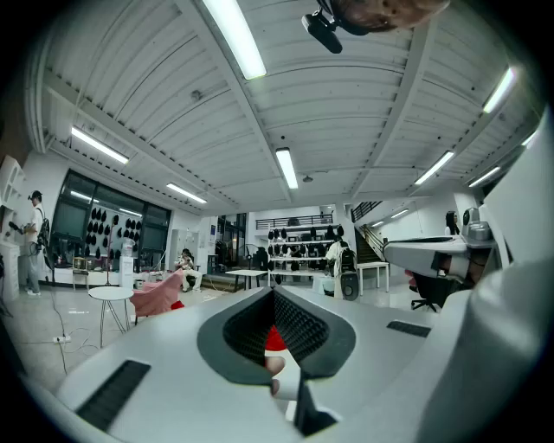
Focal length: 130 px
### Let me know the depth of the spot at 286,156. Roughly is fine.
1.8 meters

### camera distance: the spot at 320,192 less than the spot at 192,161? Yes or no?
No

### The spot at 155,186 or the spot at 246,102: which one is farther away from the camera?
The spot at 155,186

